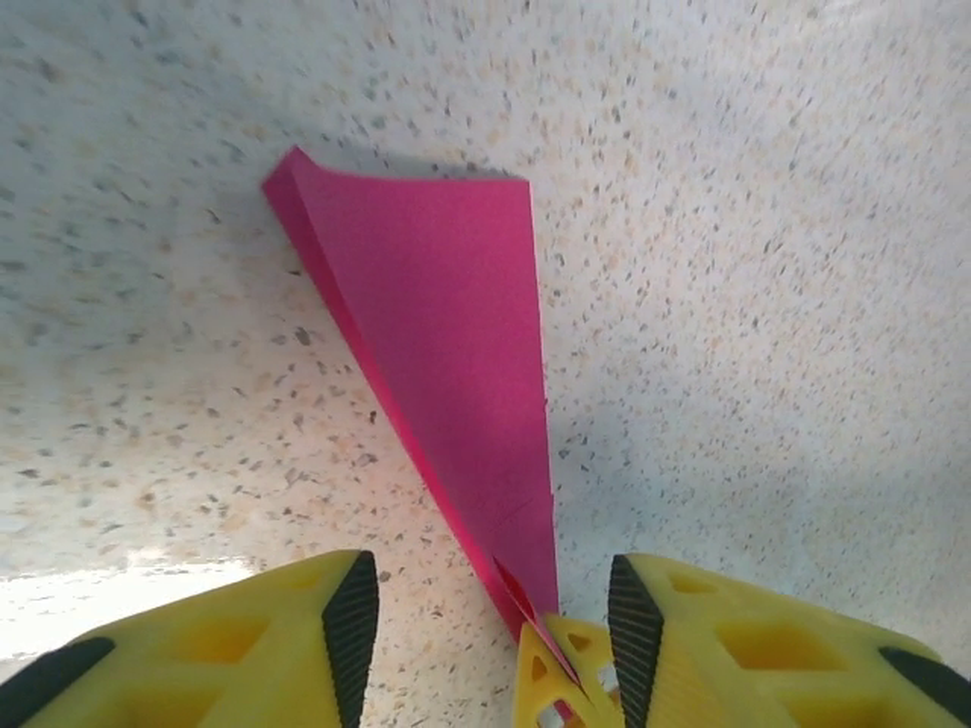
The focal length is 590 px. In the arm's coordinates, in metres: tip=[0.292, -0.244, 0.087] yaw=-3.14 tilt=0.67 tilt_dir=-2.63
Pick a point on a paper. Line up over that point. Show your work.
Paper: at (419, 264)
Spot straight below the gripper: (327, 452)
Offset right in the picture ≈ 0.027 m
Offset up in the picture ≈ 0.050 m
Picture right, in the arm's axes = (cos(yaw), sin(yaw)) = (cos(-3.14), sin(-3.14)) = (-1.000, -0.002)
Picture up, in the arm's axes = (-sin(yaw), cos(yaw)) = (0.002, -1.000)
Move = offset right * picture right + offset up * picture up = 0.027 * (-1.000, -0.002) + 0.050 * (0.002, -1.000) = (-0.027, -0.050) m
Goal = tip + move = (0.292, -0.244) + (-0.027, -0.050) = (0.265, -0.294) m
Length of the move = sqrt((-0.027)^2 + (-0.050)^2) = 0.057 m
Lined up to begin with (within 0.02 m)? 0.057 >= 0.02, so no
